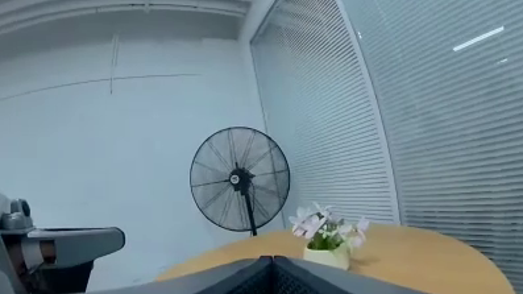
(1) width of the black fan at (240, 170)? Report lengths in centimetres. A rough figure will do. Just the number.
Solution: 78
